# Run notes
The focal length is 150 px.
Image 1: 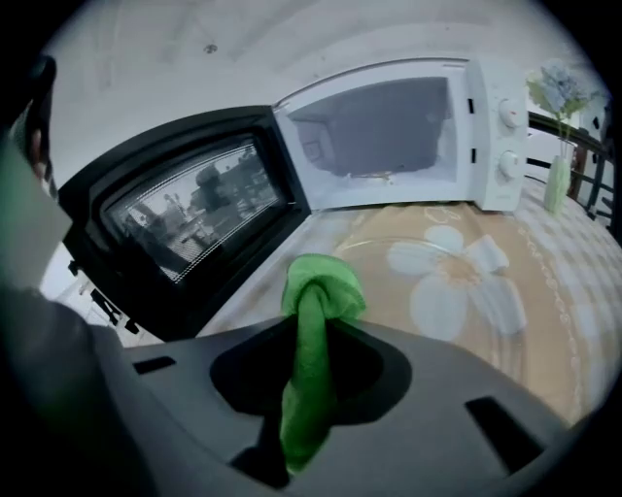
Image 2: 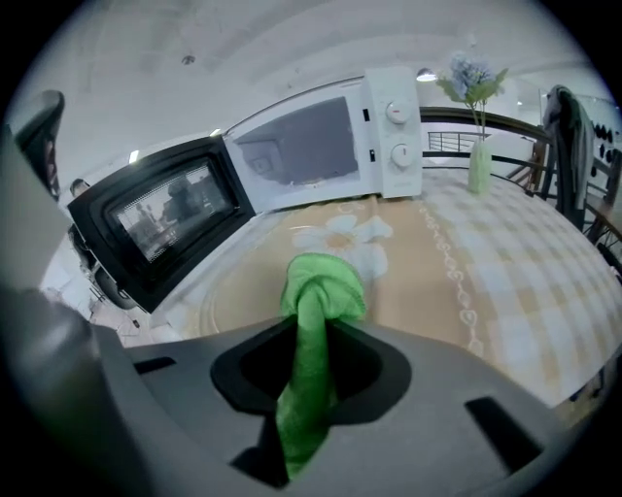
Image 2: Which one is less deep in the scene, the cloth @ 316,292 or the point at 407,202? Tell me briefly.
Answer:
Going with the cloth @ 316,292.
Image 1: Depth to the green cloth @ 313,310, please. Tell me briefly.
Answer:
0.096 m or so.
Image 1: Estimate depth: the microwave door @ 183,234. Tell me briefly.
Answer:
0.155 m.
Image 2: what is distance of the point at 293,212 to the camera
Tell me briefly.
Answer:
0.385 m, roughly.
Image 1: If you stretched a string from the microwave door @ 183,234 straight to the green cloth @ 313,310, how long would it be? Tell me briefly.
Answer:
approx 0.189 m
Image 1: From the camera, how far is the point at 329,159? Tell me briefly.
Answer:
About 0.437 m.
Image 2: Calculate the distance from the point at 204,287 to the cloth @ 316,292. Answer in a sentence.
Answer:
My estimate is 0.232 m.
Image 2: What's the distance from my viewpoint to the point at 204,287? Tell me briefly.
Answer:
0.220 m or so.
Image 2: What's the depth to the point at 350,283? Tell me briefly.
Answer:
Roughly 0.104 m from the viewpoint.
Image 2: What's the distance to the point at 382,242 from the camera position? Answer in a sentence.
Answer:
It's roughly 0.199 m from the lens.
